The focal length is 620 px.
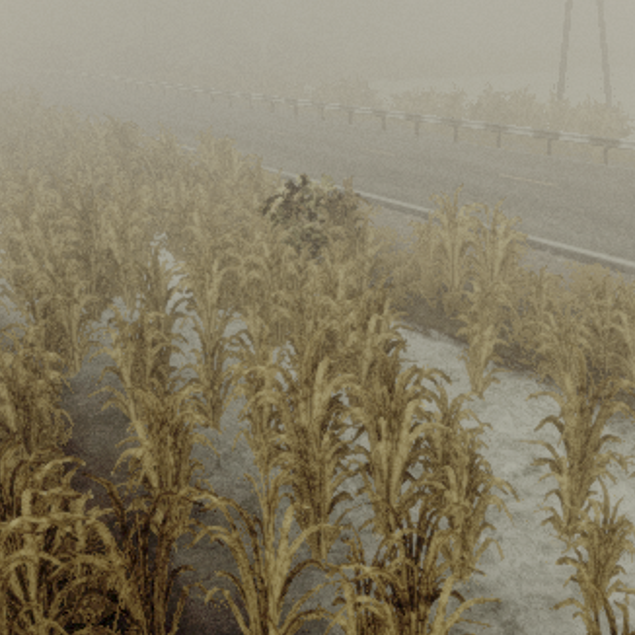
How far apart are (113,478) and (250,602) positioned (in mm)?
3060

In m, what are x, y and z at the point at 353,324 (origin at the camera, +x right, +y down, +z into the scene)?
(0.46, 0.03, 7.46)

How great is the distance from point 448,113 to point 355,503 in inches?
815

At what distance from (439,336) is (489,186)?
756cm

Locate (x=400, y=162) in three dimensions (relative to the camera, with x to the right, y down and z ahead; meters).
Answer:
(2.62, -4.90, 18.79)

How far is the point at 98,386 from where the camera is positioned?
923cm

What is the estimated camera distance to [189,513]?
6.54 metres

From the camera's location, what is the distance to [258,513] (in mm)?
6890

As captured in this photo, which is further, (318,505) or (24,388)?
(24,388)

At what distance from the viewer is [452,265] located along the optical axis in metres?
10.2

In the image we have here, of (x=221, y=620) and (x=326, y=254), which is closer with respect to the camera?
(x=221, y=620)

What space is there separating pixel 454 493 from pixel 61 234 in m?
8.39

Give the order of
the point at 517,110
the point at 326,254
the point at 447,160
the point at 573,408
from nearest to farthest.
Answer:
the point at 573,408, the point at 326,254, the point at 447,160, the point at 517,110

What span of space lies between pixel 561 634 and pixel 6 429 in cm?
566

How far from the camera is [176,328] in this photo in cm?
1081

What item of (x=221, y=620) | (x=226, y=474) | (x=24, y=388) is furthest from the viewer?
(x=226, y=474)

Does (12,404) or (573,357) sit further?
(573,357)

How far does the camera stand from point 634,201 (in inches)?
553

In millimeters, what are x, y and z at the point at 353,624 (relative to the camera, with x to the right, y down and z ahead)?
(270, 2006, 4469)
